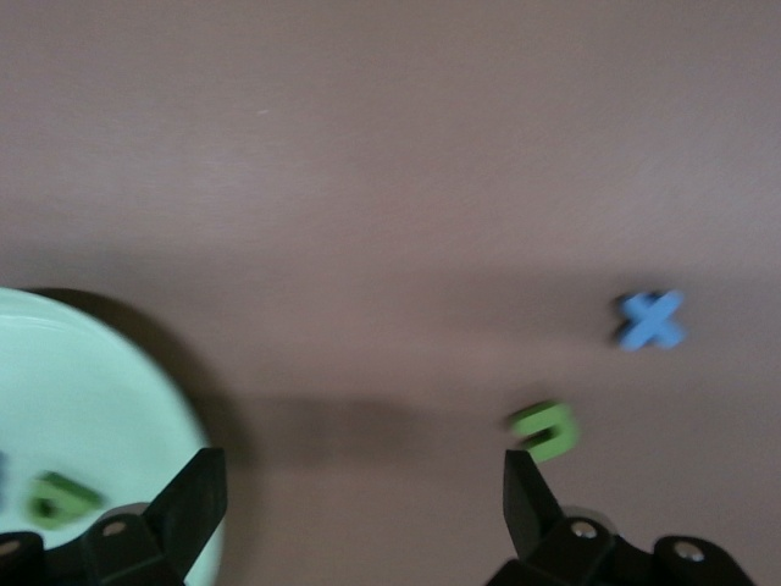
Prompt: Along the approach axis only, how far from the fingertips to the smooth mint-green plate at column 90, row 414? Give it in mm. Answer in JSON.
Response: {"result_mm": 63}

Prompt: Say whether the arm needs to shift left or right to align with the smooth mint-green plate. Answer in JSON.
Response: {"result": "left"}

